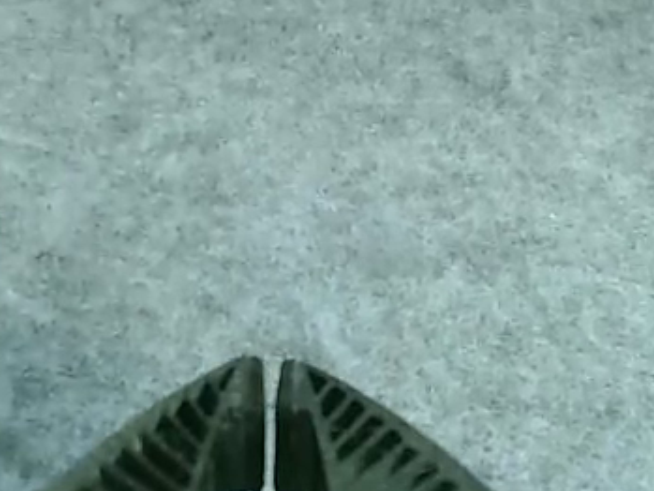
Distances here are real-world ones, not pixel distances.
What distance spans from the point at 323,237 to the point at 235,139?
0.036 m

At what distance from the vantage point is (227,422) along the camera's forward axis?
0.114 meters

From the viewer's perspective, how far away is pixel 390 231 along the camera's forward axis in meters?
0.219

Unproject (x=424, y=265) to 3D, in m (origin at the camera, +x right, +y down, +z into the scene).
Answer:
(0.025, 0.005, 0.216)

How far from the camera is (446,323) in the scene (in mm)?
209

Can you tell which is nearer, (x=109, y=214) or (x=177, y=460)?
(x=177, y=460)

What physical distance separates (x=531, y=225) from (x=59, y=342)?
126mm

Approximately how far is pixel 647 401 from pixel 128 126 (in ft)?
0.484

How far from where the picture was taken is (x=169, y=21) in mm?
238

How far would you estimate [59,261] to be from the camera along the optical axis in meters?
0.193

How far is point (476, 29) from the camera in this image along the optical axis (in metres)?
0.265

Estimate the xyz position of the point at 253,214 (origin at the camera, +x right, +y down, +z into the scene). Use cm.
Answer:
(-1.8, -0.8, 21.1)

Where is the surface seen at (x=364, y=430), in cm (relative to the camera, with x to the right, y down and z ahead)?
(0.5, 2.4, 11.0)

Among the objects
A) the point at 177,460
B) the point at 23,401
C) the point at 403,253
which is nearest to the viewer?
the point at 177,460

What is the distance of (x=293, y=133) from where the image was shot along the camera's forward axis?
0.745 ft

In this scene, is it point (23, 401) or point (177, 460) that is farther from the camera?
point (23, 401)

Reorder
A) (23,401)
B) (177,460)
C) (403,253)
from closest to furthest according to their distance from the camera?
(177,460) → (23,401) → (403,253)

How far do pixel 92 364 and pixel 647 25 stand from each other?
0.704 ft

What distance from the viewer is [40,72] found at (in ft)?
0.719

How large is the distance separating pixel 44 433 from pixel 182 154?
0.077m

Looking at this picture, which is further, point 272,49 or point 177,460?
point 272,49

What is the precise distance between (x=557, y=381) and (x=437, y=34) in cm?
11.3

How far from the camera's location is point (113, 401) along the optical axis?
180 mm
